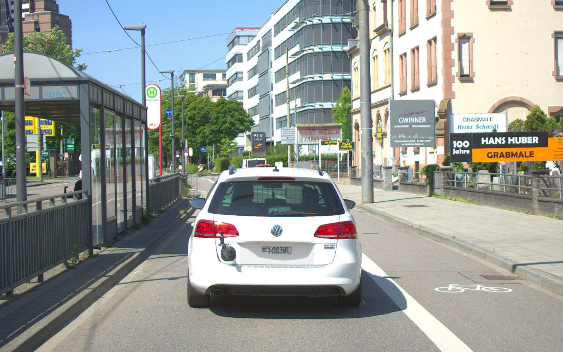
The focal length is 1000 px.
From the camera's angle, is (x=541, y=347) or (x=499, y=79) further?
(x=499, y=79)

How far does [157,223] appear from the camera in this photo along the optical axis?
21828 mm

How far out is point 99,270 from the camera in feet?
42.6

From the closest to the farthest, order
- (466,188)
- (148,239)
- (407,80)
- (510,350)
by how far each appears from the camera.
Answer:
(510,350) < (148,239) < (466,188) < (407,80)

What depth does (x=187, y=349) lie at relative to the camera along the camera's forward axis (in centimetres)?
809

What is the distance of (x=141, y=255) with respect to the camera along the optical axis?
1501cm

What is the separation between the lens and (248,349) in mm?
8160

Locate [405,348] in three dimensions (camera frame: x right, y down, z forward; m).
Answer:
(1.04, 1.44, 8.30)

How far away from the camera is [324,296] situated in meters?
8.84

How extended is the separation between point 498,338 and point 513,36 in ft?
134

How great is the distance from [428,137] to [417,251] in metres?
31.3

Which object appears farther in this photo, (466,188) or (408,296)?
(466,188)

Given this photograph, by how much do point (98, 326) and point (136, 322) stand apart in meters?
0.39

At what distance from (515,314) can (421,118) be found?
38141 mm

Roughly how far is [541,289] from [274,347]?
16.6ft

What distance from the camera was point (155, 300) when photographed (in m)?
11.0

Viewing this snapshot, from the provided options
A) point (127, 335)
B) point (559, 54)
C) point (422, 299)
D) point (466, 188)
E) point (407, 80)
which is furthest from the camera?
point (407, 80)

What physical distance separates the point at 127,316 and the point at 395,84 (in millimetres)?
52058

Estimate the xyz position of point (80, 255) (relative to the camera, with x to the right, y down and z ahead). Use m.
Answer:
(-2.60, 1.08, 13.12)

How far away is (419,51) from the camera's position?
178 feet

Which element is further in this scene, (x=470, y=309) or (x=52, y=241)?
(x=52, y=241)

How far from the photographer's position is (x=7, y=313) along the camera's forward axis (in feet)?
30.7

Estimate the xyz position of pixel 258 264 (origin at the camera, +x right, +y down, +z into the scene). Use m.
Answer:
(-0.19, 0.81, 8.90)
